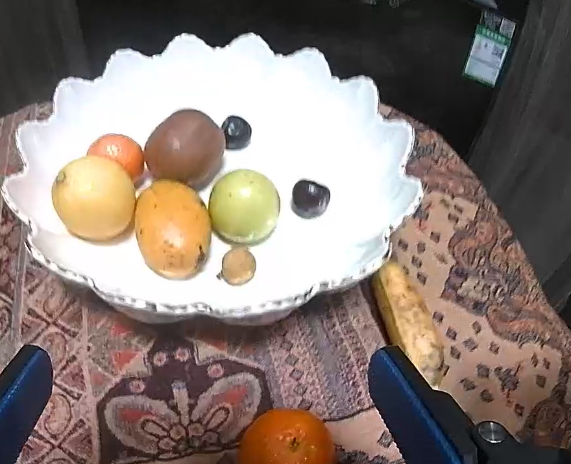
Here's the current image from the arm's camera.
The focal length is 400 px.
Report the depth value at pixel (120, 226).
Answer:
I'd say 243 millimetres.
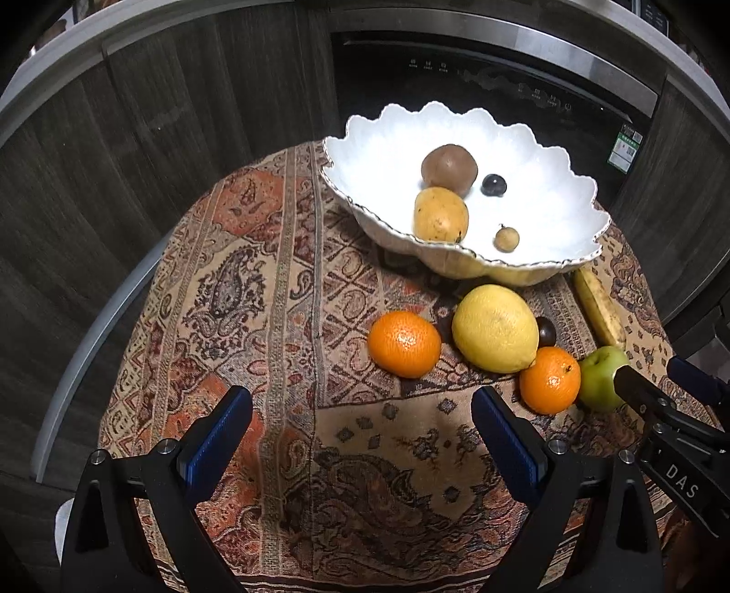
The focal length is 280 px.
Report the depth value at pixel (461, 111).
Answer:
I'd say 383 millimetres.
